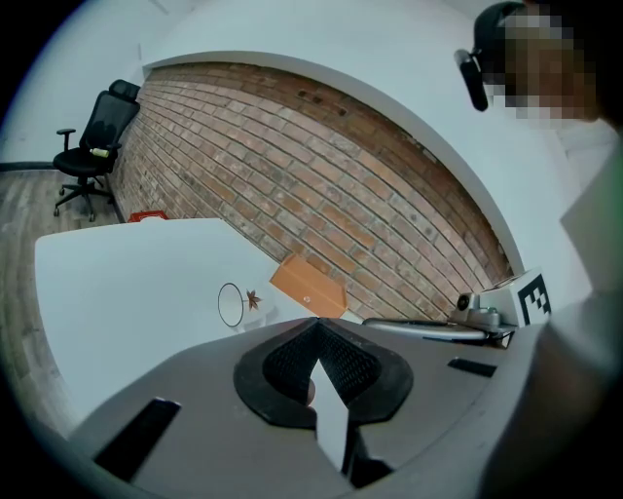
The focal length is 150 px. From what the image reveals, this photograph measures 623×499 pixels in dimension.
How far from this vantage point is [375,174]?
1.506ft

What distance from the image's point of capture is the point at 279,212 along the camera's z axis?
521mm

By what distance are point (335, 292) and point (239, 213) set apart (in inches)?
18.37

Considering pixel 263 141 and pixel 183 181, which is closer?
pixel 263 141

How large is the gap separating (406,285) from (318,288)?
0.359 m

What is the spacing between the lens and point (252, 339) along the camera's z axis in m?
0.074

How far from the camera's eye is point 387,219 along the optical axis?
18.93 inches

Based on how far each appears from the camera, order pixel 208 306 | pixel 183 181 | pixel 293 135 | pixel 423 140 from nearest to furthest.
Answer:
1. pixel 208 306
2. pixel 423 140
3. pixel 293 135
4. pixel 183 181

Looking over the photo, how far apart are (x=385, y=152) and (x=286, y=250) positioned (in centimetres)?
51.1

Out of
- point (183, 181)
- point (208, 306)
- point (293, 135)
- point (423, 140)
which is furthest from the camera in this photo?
point (183, 181)

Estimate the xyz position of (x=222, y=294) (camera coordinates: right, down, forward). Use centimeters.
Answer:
(-16.9, 8.6, 24.0)

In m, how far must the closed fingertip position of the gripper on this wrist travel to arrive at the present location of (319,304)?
0.322

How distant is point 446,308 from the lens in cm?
50.9

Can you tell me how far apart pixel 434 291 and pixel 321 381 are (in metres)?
0.566

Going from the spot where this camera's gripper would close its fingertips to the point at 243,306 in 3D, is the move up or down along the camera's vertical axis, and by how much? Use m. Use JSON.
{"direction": "down", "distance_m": 0.039}

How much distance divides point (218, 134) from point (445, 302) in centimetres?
125.8

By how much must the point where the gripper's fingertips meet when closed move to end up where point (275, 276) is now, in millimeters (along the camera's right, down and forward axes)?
(-119, 28, 304)

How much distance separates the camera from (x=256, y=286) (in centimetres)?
37.0

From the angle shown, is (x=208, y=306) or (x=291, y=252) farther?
(x=291, y=252)

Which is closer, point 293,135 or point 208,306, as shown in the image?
point 208,306

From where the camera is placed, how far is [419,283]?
50.6 cm

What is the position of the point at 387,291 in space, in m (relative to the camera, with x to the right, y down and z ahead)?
(0.287, 0.170, 0.526)

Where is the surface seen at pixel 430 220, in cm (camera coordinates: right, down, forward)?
(43.4, -10.3, 46.0)

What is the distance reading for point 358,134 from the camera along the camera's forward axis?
437 millimetres

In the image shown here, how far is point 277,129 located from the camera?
18.26 inches

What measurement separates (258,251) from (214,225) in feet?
0.626

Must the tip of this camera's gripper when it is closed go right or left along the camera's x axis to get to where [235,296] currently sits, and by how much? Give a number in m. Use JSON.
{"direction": "left", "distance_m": 0.144}
